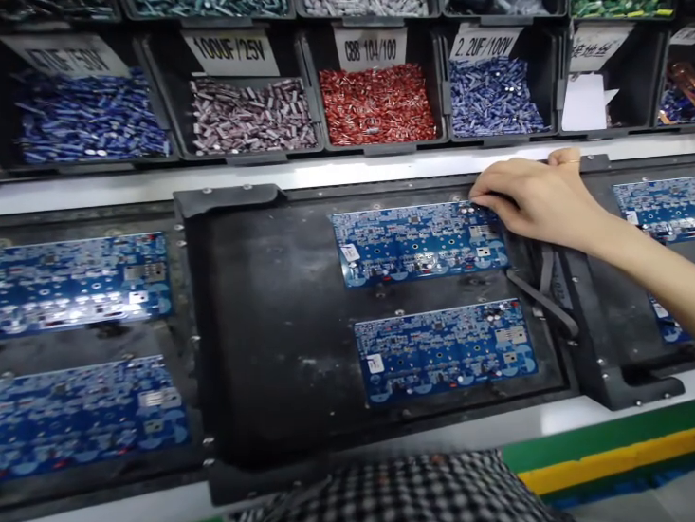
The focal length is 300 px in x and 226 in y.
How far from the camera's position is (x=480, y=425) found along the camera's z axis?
27.5 centimetres

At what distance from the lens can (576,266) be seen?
225 millimetres

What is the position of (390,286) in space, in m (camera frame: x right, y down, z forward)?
(0.042, 0.032, 0.282)

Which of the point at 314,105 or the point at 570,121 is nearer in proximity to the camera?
the point at 314,105

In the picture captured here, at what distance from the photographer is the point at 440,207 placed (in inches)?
10.88

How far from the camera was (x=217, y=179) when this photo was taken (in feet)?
0.96

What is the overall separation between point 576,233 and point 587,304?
8.9 cm

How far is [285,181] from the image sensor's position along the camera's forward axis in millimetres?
289

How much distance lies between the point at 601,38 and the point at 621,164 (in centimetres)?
17.3

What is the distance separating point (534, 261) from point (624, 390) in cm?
15.8

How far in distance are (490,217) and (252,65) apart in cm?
29.5

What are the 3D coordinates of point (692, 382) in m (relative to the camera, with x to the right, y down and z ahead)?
(0.339, 0.163, 0.248)

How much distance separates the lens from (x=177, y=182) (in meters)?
0.29

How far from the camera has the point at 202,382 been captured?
26.3cm

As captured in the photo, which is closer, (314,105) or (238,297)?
(314,105)

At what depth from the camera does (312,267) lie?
0.29m

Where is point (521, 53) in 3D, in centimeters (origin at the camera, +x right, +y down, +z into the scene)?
(17.8, -28.6, 25.1)

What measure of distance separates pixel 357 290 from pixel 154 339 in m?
0.18

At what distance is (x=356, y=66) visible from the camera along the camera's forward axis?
0.28m

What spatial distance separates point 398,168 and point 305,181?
0.09 meters
